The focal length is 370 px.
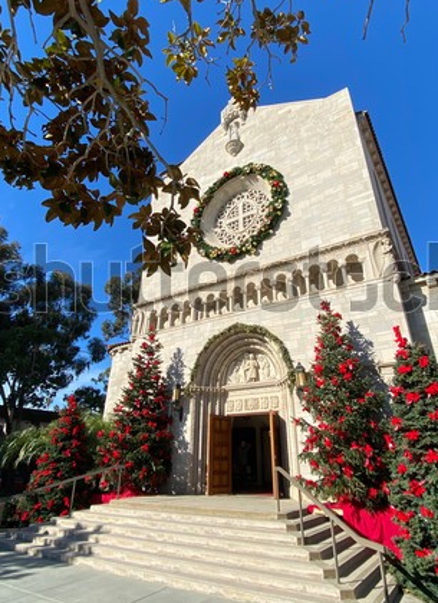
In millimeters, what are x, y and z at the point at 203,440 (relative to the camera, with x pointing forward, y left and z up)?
(11172, 452, -4065)

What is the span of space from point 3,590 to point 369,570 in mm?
5265

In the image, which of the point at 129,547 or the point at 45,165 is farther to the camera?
the point at 129,547

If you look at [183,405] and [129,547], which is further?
[183,405]

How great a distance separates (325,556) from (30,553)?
586 cm

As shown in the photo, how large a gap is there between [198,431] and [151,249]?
30.0 feet

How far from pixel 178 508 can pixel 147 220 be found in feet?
22.4

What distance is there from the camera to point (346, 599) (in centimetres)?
460

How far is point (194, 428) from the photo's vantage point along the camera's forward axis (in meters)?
11.2

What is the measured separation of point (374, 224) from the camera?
10.2 meters

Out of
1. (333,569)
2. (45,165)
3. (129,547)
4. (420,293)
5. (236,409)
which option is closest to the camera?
(45,165)

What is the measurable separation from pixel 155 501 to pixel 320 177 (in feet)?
34.3

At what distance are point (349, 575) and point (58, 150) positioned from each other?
6429 mm

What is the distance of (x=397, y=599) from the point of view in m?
5.20

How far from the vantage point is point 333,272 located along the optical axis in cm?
1043

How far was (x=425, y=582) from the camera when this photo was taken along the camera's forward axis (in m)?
5.41

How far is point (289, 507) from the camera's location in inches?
295

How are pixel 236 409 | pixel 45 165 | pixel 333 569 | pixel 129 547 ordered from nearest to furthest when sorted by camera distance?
pixel 45 165 → pixel 333 569 → pixel 129 547 → pixel 236 409

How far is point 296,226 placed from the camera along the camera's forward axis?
11834 mm

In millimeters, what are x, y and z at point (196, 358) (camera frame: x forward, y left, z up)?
(11872, 710, -1761)

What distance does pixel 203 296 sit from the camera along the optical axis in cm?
1273

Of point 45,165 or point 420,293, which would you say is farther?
point 420,293

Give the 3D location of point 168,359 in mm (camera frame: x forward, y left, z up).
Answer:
(12616, 1665, -1915)
